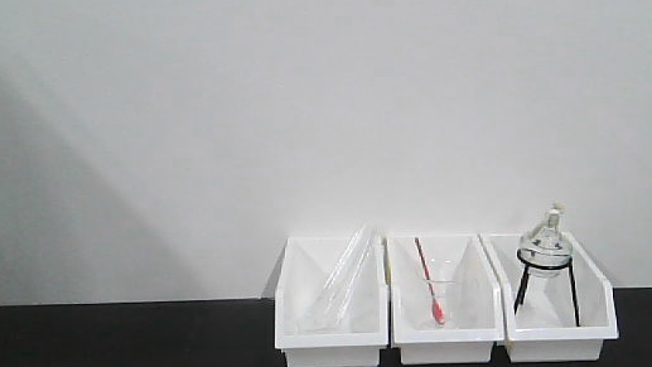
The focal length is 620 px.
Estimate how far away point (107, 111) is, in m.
0.937
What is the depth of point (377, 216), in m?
1.024
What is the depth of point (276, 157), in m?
0.969
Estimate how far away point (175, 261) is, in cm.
103.6
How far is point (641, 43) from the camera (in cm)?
93.9
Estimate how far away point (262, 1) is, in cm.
88.3
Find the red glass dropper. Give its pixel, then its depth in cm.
(436, 308), 98.8 cm
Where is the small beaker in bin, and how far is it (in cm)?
(439, 295), 101.2 cm
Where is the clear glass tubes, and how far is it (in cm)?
(337, 275), 102.7 cm
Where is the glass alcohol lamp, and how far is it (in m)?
(546, 240), 0.916 m
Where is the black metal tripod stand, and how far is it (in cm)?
(521, 291), 105.6 cm
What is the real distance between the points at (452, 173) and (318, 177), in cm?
21.4
